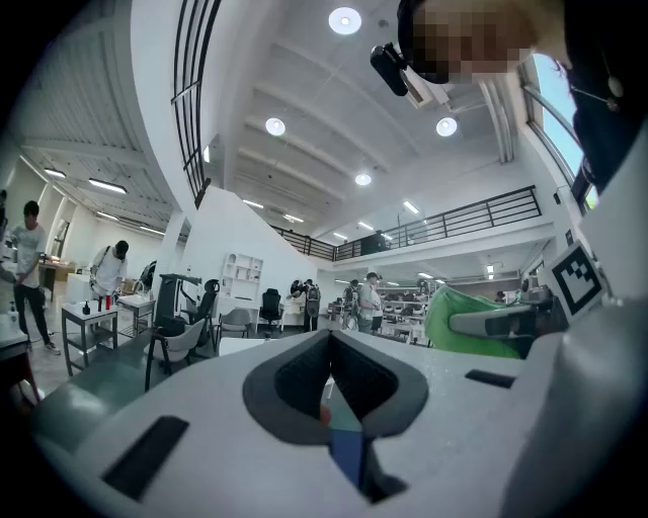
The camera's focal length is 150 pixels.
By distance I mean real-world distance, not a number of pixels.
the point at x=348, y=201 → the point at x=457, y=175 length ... 4.6 metres
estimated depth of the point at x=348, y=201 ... 7.0 metres
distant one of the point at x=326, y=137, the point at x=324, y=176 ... The point at x=324, y=176
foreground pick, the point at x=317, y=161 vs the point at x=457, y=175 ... The point at x=457, y=175
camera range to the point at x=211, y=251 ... 3.2 metres
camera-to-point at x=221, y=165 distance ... 4.2 metres
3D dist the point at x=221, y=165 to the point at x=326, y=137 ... 3.7 metres
